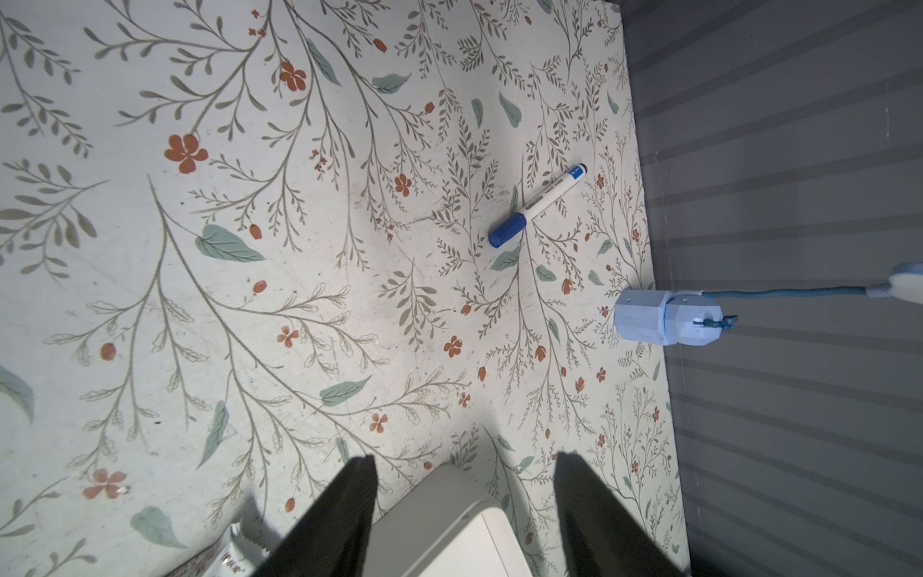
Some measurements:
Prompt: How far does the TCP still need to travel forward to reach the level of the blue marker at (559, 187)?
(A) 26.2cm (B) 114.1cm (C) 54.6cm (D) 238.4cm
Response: (A) 26.2cm

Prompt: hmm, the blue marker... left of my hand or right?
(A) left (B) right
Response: (B) right

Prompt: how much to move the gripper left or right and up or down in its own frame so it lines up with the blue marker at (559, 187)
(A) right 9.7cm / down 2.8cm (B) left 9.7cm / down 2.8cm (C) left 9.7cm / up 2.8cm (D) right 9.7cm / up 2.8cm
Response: (D) right 9.7cm / up 2.8cm

